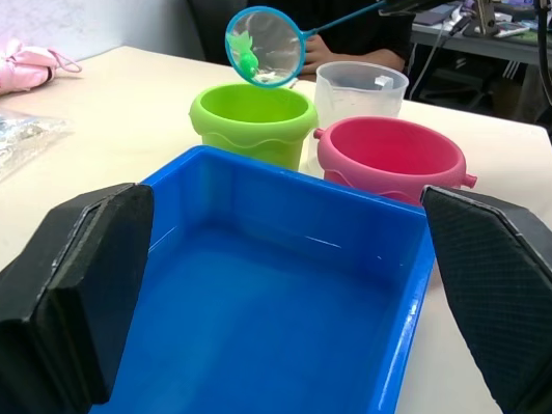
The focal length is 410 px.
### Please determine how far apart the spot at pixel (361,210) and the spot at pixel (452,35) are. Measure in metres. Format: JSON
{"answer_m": 0.964}

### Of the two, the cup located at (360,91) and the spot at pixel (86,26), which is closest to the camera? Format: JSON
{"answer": "cup located at (360,91)"}

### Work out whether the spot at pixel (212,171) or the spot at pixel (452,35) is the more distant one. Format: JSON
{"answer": "spot at pixel (452,35)"}

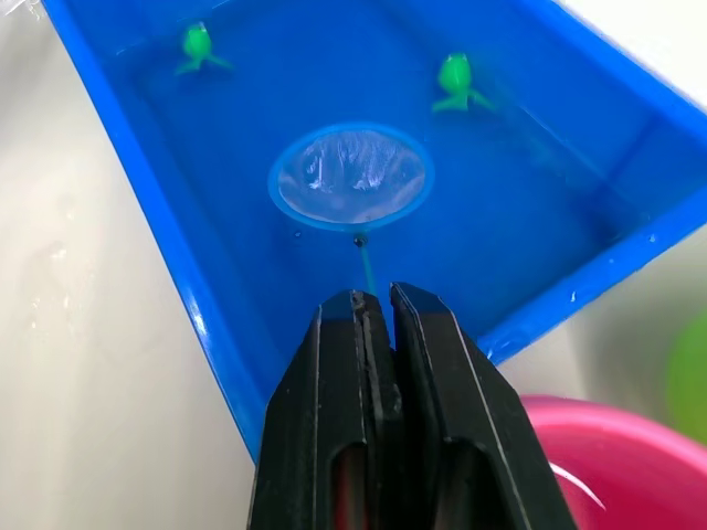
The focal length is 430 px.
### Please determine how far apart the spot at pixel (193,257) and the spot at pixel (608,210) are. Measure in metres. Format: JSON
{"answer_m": 0.179}

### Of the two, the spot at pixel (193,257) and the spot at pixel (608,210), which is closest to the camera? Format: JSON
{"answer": "spot at pixel (193,257)"}

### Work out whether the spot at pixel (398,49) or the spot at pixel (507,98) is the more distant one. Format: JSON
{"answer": "spot at pixel (398,49)"}

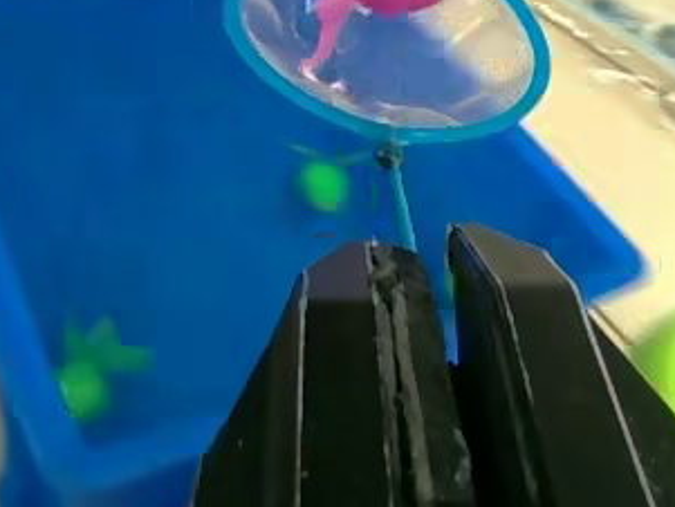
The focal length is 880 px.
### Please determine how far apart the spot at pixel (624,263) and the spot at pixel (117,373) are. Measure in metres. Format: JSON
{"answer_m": 0.161}

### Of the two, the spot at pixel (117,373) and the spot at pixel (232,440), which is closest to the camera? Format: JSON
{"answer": "spot at pixel (232,440)"}

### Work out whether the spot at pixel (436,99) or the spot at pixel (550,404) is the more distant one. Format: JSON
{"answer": "spot at pixel (436,99)"}

